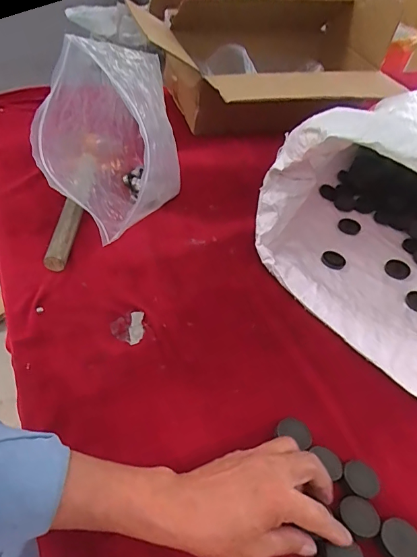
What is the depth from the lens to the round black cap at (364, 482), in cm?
39.8
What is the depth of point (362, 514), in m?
0.368
